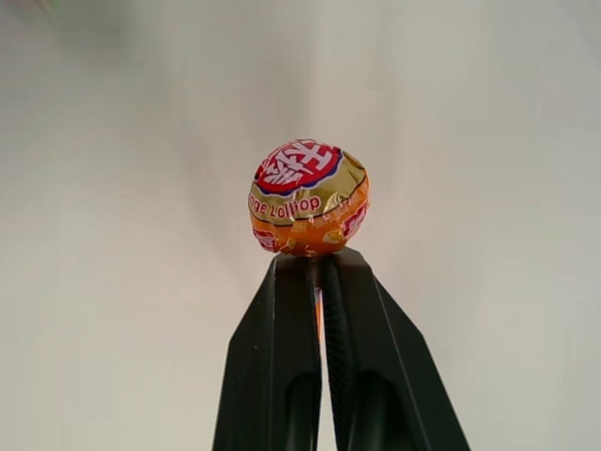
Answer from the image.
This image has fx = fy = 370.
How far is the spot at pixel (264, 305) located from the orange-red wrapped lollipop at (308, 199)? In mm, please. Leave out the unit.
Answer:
24
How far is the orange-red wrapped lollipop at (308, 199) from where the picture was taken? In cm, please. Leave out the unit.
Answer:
8
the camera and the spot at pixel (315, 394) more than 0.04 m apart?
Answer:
yes
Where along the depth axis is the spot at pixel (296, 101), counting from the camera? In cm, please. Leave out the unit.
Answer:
14
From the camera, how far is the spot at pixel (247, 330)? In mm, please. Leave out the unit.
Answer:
68
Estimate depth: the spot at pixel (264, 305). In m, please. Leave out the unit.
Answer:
0.07
